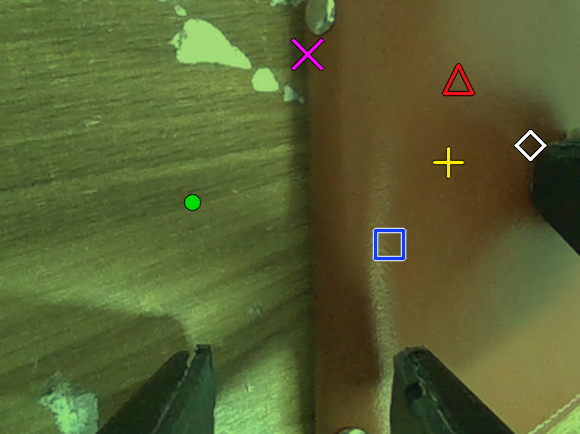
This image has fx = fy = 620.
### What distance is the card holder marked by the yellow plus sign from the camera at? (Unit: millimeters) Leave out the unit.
109

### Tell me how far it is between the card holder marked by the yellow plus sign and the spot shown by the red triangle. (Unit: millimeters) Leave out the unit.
15

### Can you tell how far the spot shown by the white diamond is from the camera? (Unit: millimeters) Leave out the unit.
125

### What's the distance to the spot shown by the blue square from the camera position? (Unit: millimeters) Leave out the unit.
102

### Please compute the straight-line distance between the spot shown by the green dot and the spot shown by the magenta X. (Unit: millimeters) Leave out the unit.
33

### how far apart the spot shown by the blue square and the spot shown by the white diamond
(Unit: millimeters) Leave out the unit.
44

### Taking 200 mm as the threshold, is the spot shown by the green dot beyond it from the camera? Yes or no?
no

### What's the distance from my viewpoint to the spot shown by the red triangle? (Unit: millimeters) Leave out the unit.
108

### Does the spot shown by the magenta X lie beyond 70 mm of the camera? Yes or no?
yes

